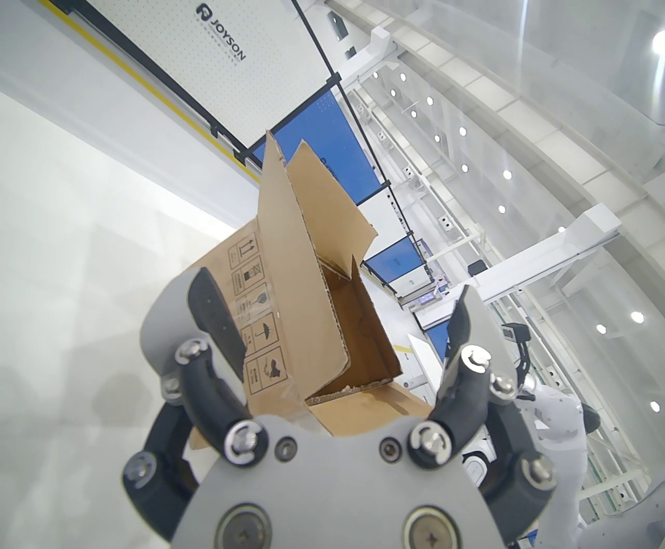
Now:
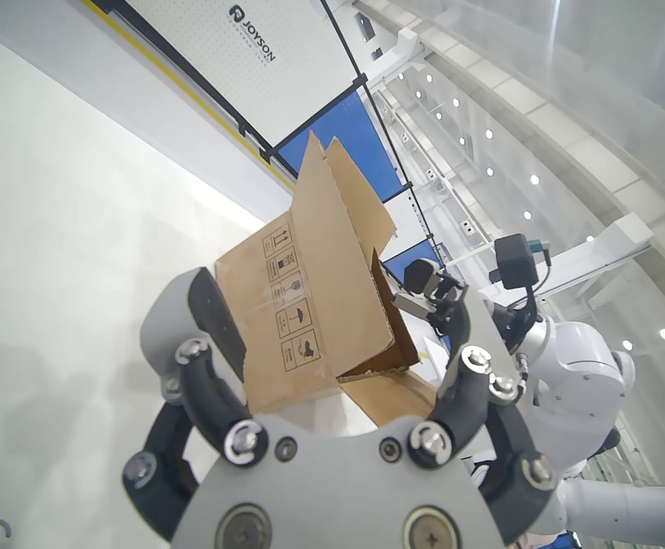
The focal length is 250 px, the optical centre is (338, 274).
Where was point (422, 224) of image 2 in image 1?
[402, 222]
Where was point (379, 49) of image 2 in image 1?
[353, 47]
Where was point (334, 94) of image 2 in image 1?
[309, 94]
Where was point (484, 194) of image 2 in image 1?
[460, 190]
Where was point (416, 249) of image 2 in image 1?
[397, 246]
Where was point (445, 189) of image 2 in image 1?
[423, 186]
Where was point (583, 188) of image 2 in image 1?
[553, 182]
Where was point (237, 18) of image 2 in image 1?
[204, 17]
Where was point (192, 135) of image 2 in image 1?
[161, 138]
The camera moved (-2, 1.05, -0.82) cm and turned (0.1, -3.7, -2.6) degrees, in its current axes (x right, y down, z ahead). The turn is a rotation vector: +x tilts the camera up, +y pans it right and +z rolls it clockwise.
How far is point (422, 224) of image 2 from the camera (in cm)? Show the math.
Match in image 1: (402, 222)
Lens distortion: small
Corrected for the turn = (402, 222) rotated by (-0.1, 3.7, 2.6) degrees = (422, 225)
Parallax in y = 225 - 224 = 1 px, too small to triangulate
Depth ≈ 400.5 cm
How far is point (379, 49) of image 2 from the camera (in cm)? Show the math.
Match in image 1: (353, 47)
Lens distortion: too large to triangulate
Depth ≈ 584.5 cm
